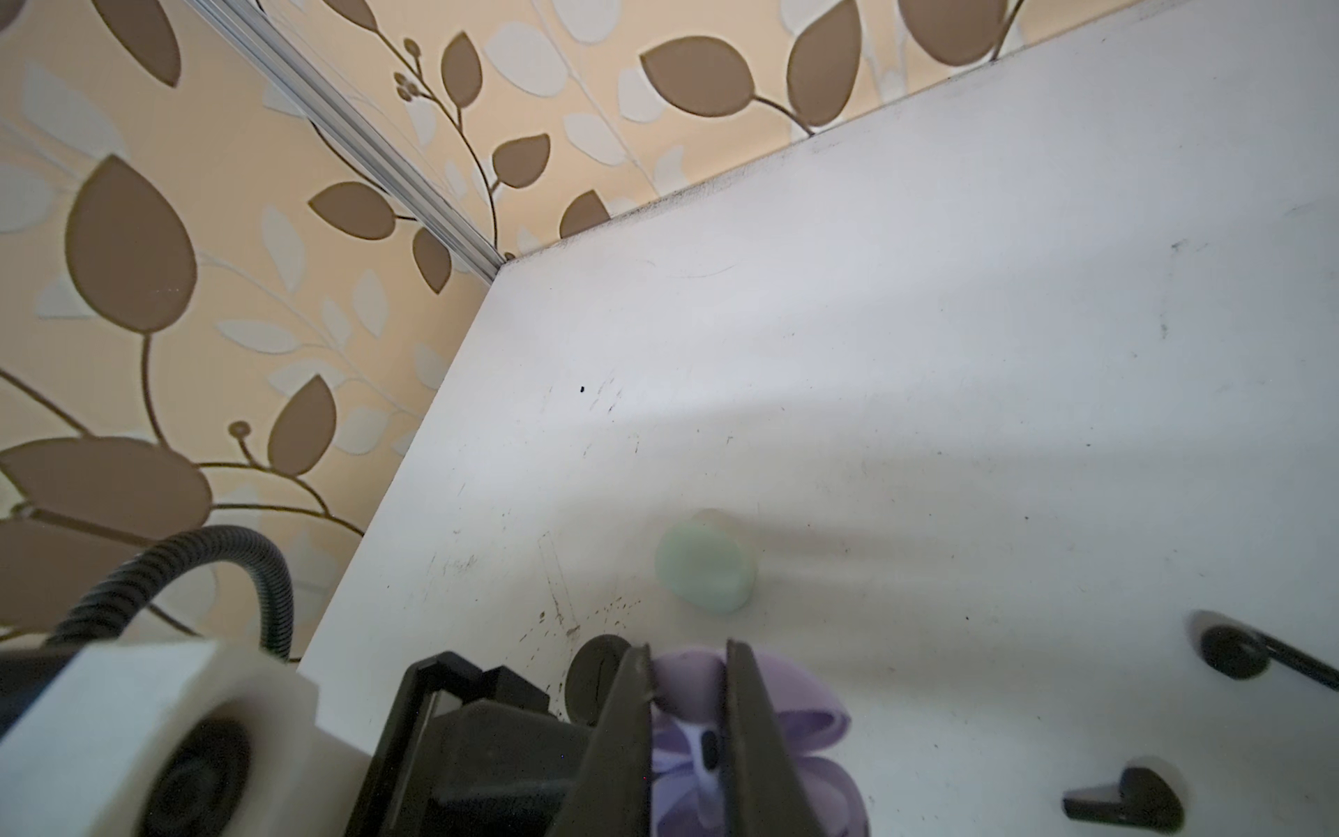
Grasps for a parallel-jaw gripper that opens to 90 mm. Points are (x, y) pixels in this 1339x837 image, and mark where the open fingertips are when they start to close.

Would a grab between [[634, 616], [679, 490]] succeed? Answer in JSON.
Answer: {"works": false, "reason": "misses"}

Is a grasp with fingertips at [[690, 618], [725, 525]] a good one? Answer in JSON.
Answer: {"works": true}

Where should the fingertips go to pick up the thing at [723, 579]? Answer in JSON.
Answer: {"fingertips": [[690, 626], [730, 520]]}

